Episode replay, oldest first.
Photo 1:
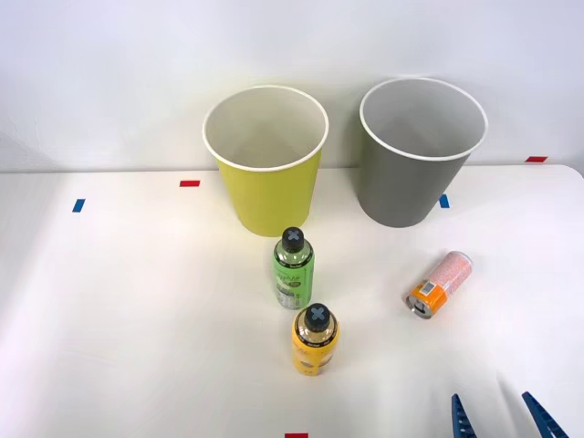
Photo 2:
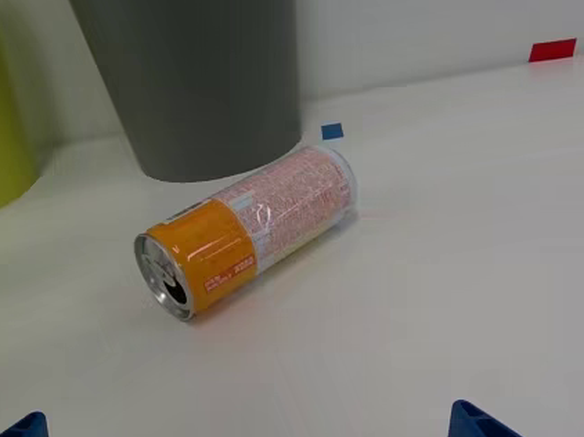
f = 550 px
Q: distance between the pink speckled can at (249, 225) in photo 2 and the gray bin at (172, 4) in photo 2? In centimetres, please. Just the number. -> 18.9
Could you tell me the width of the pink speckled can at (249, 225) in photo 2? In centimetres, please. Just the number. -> 5.2
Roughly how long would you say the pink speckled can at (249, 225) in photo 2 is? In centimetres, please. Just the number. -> 13.7
